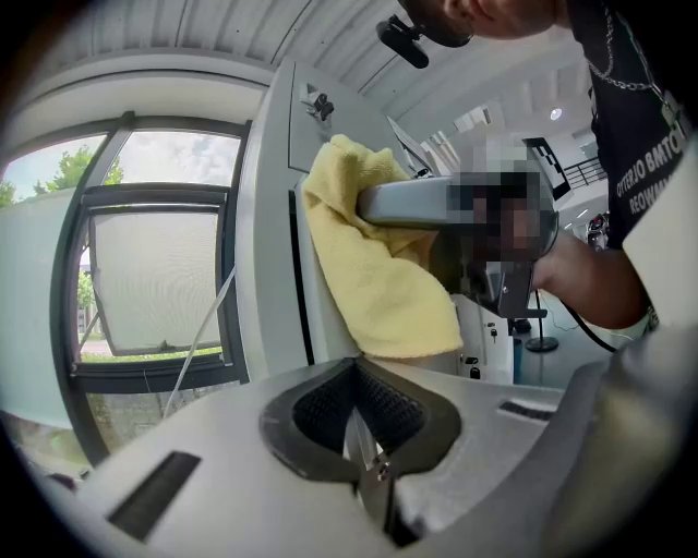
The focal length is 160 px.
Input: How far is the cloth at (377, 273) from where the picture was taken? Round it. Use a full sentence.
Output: Looking through the camera, the cloth at (377, 273) is about 9 cm away.
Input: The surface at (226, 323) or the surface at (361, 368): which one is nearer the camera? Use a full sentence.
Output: In the comparison between the surface at (226, 323) and the surface at (361, 368), the closer to the camera is the surface at (361, 368).
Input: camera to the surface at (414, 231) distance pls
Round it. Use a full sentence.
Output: The surface at (414, 231) lies at roughly 11 cm from the camera.
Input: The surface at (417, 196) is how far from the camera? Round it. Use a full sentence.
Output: From the lens, the surface at (417, 196) is about 9 cm away.
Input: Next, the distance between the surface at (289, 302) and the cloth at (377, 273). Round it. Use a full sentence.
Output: distance from the surface at (289, 302) to the cloth at (377, 273) is roughly 7 cm
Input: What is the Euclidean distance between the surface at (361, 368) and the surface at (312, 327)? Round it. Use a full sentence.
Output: A straight line from the surface at (361, 368) to the surface at (312, 327) would be 4 cm long.
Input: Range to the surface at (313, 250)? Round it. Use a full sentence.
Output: From the lens, the surface at (313, 250) is about 11 cm away.
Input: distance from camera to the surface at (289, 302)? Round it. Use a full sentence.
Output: Along the camera's viewing axis, the surface at (289, 302) is 12 cm out.
